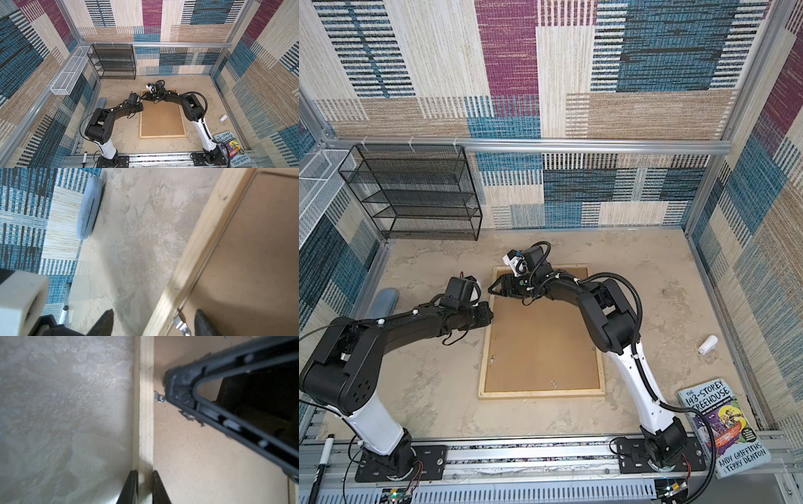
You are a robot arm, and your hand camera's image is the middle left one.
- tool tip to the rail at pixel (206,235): 0.065 m
